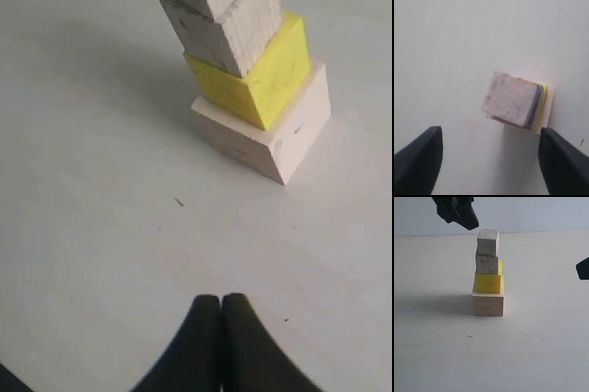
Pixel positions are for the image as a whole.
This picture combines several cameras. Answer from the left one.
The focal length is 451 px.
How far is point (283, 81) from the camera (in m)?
0.328
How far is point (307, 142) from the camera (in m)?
0.408
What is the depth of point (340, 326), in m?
0.364
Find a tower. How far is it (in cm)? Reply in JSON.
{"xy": [255, 87], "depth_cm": 30.4}
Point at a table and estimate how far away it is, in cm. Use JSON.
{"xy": [61, 184], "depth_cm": 50.0}
